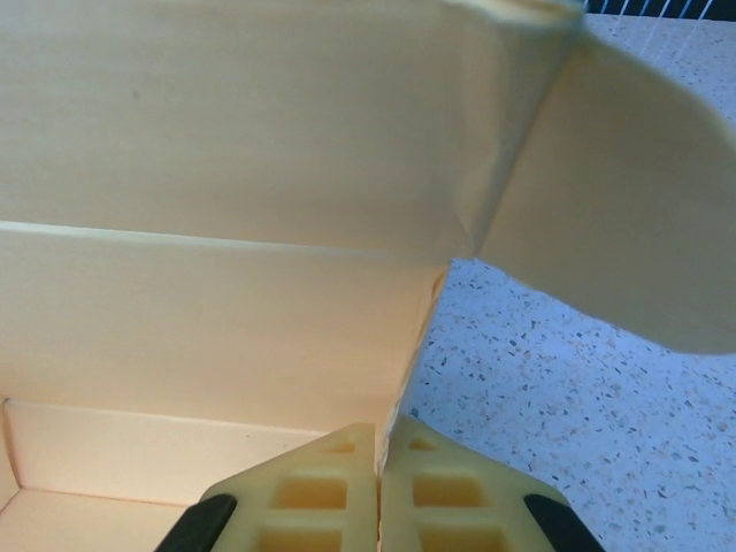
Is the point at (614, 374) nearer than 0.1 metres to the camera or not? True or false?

False

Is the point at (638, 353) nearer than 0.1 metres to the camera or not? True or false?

False

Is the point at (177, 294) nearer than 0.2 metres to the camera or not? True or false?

True

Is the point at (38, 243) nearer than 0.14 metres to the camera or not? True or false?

True

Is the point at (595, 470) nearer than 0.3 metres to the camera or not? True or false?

True

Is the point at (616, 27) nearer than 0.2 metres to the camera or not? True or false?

False

